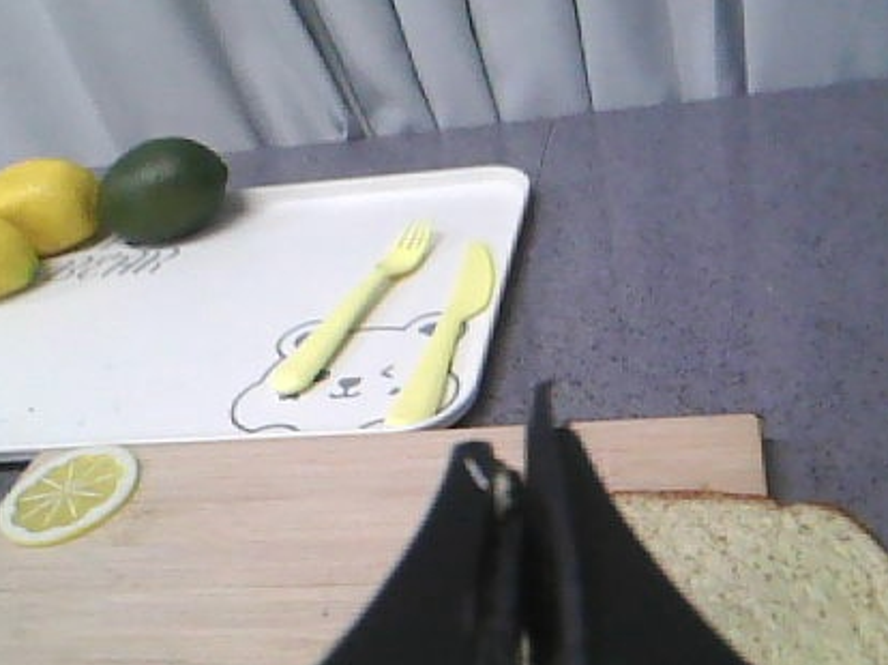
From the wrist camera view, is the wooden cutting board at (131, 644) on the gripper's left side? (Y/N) Y
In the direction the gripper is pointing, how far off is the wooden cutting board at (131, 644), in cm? 21 cm
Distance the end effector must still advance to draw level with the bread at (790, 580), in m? 0.18 m
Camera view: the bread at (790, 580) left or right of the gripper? Right
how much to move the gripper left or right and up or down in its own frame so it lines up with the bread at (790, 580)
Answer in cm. Right 9 cm and down 15 cm
